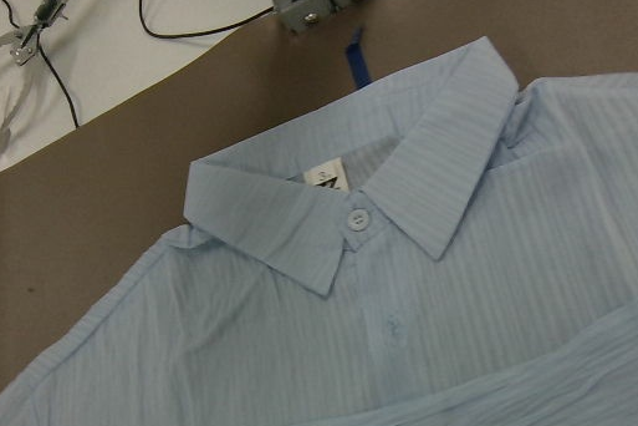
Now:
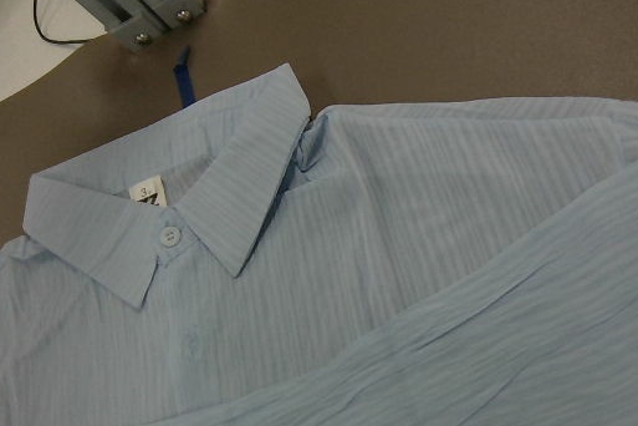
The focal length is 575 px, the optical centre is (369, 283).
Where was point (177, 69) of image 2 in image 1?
[349, 48]
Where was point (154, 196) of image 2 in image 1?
[334, 179]
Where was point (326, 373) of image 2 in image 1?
[559, 358]
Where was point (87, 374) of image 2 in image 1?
[270, 364]
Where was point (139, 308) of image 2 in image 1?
[326, 295]
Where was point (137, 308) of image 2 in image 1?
[323, 295]
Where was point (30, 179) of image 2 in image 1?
[190, 167]
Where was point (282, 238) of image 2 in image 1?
[490, 218]
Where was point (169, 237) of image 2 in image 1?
[358, 220]
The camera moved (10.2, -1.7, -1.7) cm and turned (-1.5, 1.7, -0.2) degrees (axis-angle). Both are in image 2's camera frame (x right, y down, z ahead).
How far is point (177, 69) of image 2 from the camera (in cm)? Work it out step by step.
Same point in image 1: (349, 48)
Lens distortion: small
With the camera's turn undone = (349, 48) rotated by (1.5, -1.7, 0.2) degrees = (332, 30)
Parallax in x = 332 - 177 = 155 px
Pixels from centre = 332 - 369 = -37 px
Depth = (focal length * move right - pixels from centre * move ahead) / parallax = (575 * 10.2 - (-37) * (-1.7)) / 155 = (5865 - 62.9) / 155 = 5802.1 / 155 = 37.4 cm
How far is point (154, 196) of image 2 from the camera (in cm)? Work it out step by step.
Same point in image 1: (334, 179)
Lens distortion: small
With the camera's turn undone = (334, 179) rotated by (1.5, -1.7, 0.2) degrees = (317, 163)
Parallax in x = 317 - 154 = 163 px
Pixels from centre = 317 - 369 = -52 px
Depth = (focal length * move right - pixels from centre * move ahead) / parallax = (575 * 10.2 - (-52) * (-1.7)) / 163 = (5865 - 88.4) / 163 = 5776.6 / 163 = 35.4 cm
